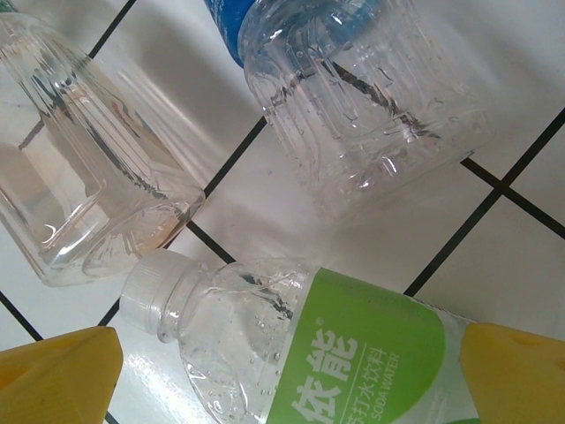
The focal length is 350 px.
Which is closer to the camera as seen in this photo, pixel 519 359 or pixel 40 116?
pixel 519 359

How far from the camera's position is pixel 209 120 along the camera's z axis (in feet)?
0.555

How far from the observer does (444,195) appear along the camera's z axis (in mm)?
147

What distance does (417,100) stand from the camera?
0.151 meters

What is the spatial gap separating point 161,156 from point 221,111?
0.123 feet

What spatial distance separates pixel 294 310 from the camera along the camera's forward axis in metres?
0.104

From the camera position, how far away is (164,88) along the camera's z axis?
175mm

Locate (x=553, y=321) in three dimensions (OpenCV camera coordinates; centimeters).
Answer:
(10.8, 4.2, 13.7)

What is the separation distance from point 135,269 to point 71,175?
6.8cm

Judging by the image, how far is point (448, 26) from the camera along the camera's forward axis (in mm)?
150

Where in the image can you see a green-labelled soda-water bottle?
(353, 353)

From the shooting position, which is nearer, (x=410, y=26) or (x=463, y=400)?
(x=463, y=400)

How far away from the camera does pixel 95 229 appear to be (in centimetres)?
12.7

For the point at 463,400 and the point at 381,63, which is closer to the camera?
the point at 463,400

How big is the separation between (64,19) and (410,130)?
0.630ft

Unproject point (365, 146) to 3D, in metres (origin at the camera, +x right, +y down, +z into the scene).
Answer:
(0.037, -0.031, 0.154)

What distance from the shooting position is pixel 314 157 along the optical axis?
0.520 feet

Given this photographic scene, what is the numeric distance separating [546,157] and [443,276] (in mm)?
64
